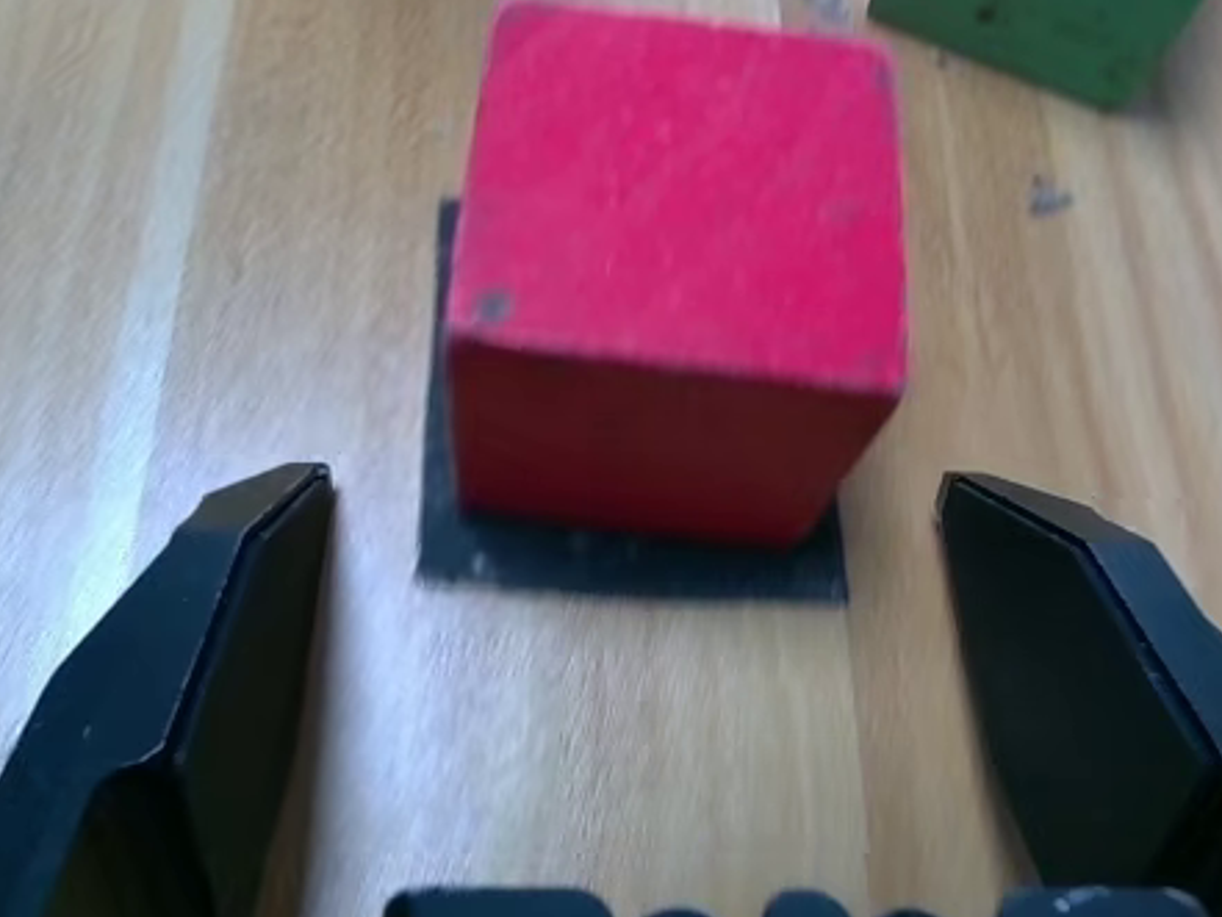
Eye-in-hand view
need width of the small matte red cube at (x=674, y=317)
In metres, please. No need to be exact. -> 0.04 m
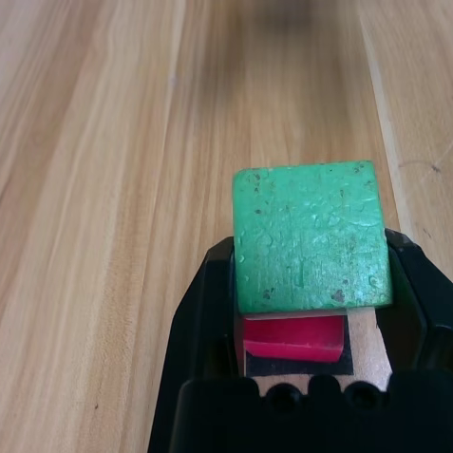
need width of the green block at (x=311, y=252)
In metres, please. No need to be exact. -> 0.04 m
